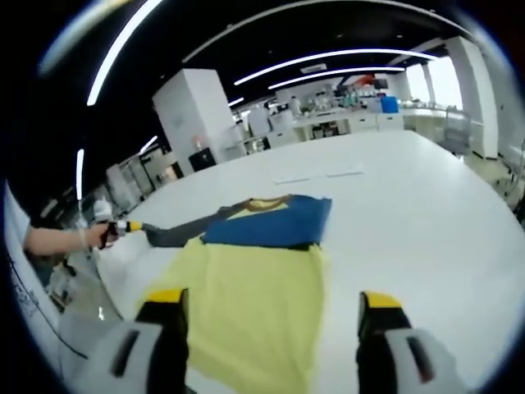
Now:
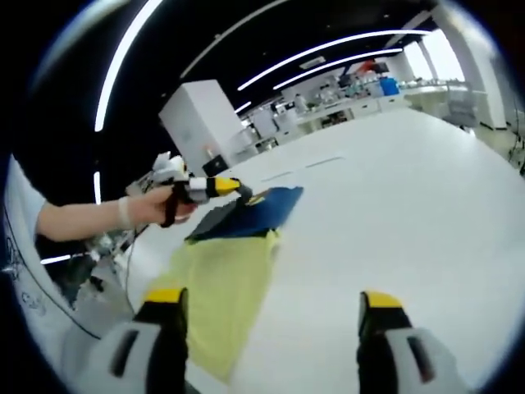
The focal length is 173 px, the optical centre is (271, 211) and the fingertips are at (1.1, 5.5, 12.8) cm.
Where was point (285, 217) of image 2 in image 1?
[322, 230]
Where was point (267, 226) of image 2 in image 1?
[309, 240]
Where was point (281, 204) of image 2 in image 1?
[316, 216]
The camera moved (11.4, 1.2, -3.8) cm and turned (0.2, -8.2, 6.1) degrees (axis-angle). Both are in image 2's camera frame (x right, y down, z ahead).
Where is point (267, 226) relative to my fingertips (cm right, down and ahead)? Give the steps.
In image 1: (309, 240)
Lens distortion: small
With the camera's turn undone = (309, 240) rotated by (-0.2, 8.2, -6.1) degrees = (339, 236)
Shift in x = 339 - 267 = 72 px
Pixels from centre = 339 - 271 = 68 px
Depth = (focal length * move right - pixels from centre * move ahead) / shift = (173 * 11.4 - 68 * (-3.8)) / 72 = (1972.2 - (-258.4)) / 72 = 2230.6 / 72 = 31.0 cm
Right of the camera = (x - centre x) * depth / focal length = (267 - 271) * 31.0 / 173 = -0.7 cm
Down from the camera = (y - centre y) * depth / focal length = (226 - 211) * 31.0 / 173 = 2.7 cm
Offset = (right, down, depth) - fingertips = (-0.7, 2.7, 31.0) - (1.1, 5.5, 12.8) = (-1.8, -2.8, 18.2) cm
Would closing now pinch that exact spot? no
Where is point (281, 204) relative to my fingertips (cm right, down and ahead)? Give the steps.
In image 1: (316, 216)
Lens distortion: small
With the camera's turn undone = (316, 216) rotated by (-0.2, 8.2, -6.1) degrees = (344, 210)
Shift in x = 344 - 281 = 63 px
Pixels from centre = 344 - 271 = 73 px
Depth = (focal length * move right - pixels from centre * move ahead) / shift = (173 * 11.4 - 73 * (-3.8)) / 63 = (1972.2 - (-277.4)) / 63 = 2249.6 / 63 = 35.7 cm
Right of the camera: about 2.2 cm
Down from the camera: about -1.3 cm
Offset = (right, down, depth) - fingertips = (2.2, -1.3, 35.7) - (1.1, 5.5, 12.8) = (1.1, -6.8, 22.9) cm
Would closing now pinch that exact spot? no
